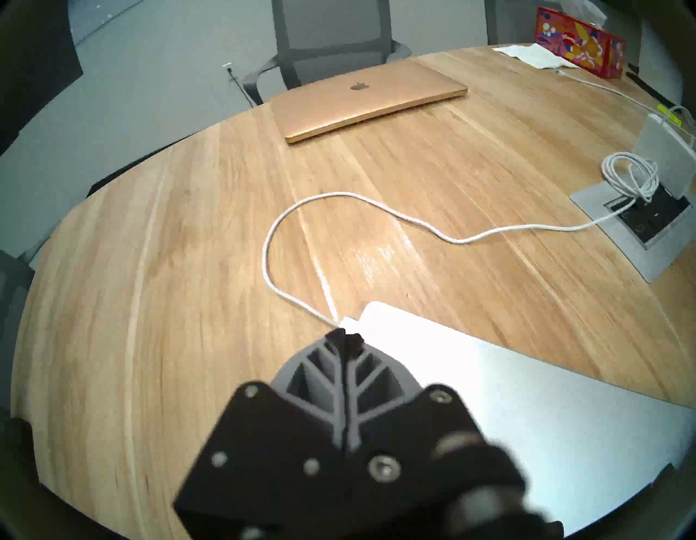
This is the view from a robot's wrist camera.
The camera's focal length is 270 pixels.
**Farther one, the surface at (437, 398) or the surface at (252, 162)? Reply in plain English.**
The surface at (252, 162), by depth.

**The surface at (246, 189) to the surface at (472, 220), how far? Reply in plain English.**
approx 27.2 cm

**How far is the surface at (263, 311) from me, looking through this camera? Reply in plain English.**
I'd say 22.7 cm.

